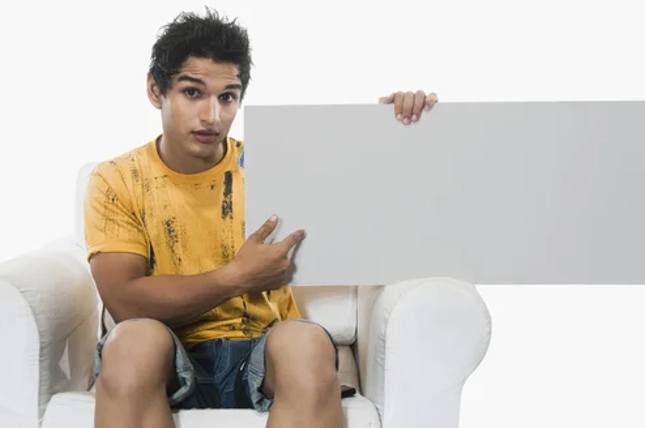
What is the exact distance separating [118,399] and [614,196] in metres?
1.10

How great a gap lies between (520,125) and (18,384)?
46.1 inches

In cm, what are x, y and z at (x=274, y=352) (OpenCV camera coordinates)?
(-9, 27, 213)

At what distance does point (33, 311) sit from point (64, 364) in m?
0.20

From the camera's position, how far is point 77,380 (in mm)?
2516

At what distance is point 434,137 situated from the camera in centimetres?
228

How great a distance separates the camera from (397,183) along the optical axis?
2.27 metres

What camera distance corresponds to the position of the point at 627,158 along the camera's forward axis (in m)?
2.29

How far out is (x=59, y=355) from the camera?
93.0 inches

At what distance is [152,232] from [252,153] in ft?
1.00

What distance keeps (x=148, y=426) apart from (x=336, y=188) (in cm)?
62

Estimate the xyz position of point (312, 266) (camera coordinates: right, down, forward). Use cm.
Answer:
(-2, 11, 227)

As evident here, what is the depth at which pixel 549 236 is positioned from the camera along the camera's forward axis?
2286mm

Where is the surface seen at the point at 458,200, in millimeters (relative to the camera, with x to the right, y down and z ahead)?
(285, -29, 2275)

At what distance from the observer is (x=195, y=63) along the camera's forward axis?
2.31 metres

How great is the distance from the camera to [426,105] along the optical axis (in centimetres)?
226

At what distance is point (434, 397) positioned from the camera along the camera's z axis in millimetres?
2218

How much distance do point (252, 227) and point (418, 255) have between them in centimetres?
35
